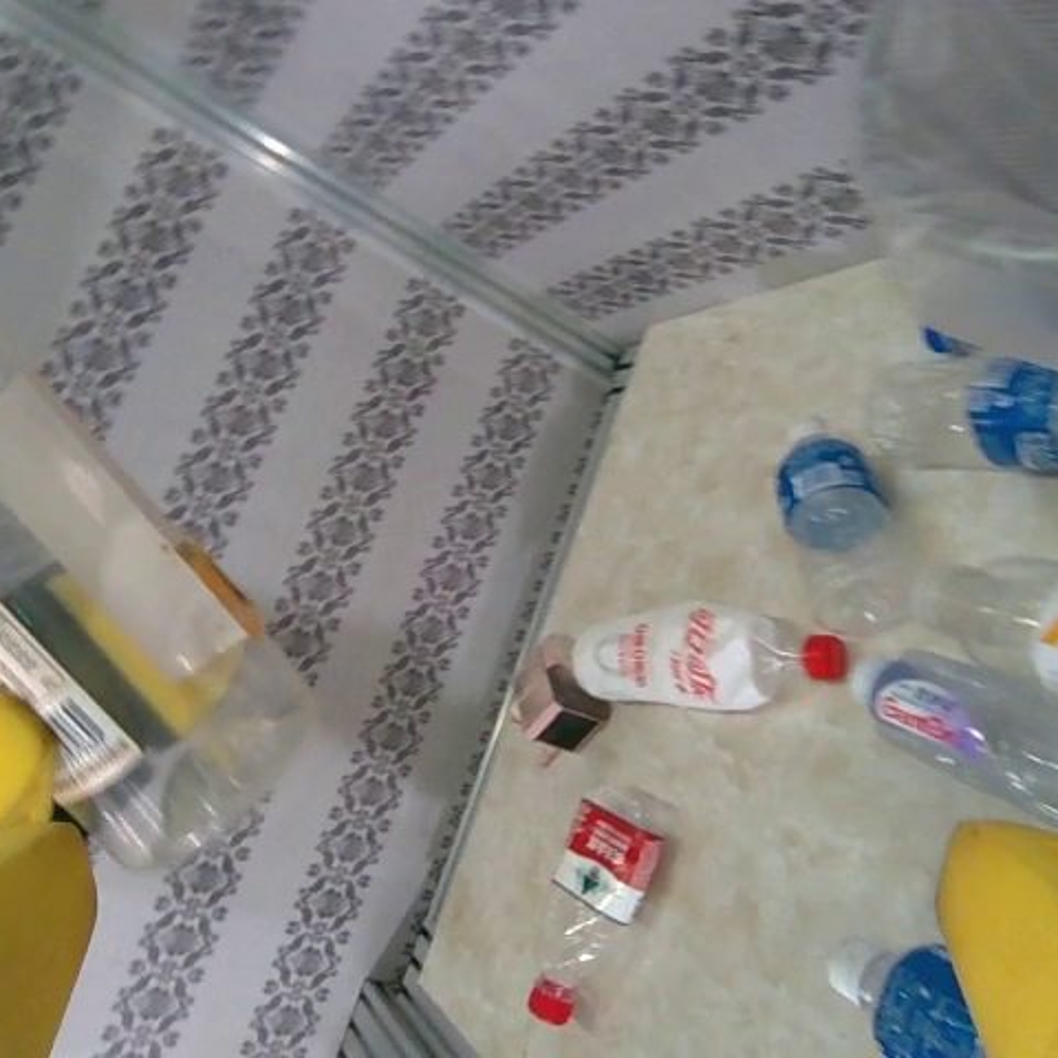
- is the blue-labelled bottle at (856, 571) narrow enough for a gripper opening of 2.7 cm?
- no
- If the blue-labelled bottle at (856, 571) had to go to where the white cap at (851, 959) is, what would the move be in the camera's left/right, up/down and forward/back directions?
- left: 4 cm, then down: 19 cm, then back: 11 cm
